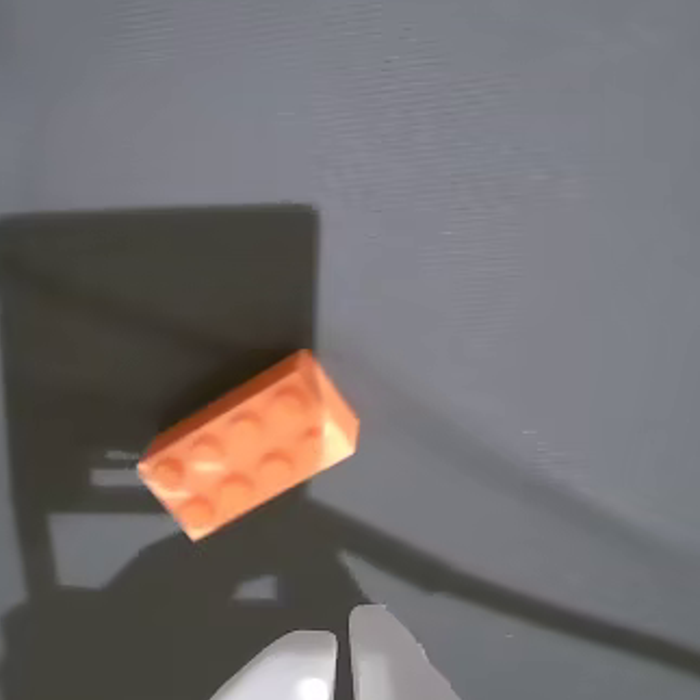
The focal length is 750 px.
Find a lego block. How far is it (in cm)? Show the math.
Location: (250, 441)
Endpoints: (158, 502), (340, 393)
Size in pixels = sqrt((340 - 158)^2 + (502 - 393)^2) = 212 px
Physical size: about 3.2 cm
Distance = focal length * physical size / size in pixels = 750 * 3.2 / 212 = 11.3 cm
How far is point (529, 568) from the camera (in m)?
0.12
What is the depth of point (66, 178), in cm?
11.4
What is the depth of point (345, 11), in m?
0.10
